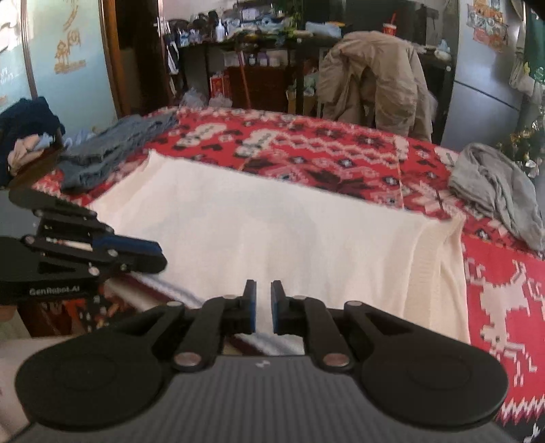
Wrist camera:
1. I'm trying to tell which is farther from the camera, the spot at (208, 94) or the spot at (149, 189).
the spot at (208, 94)
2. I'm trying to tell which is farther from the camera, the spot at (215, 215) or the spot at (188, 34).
the spot at (188, 34)
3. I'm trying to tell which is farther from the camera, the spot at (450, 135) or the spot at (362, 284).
the spot at (450, 135)
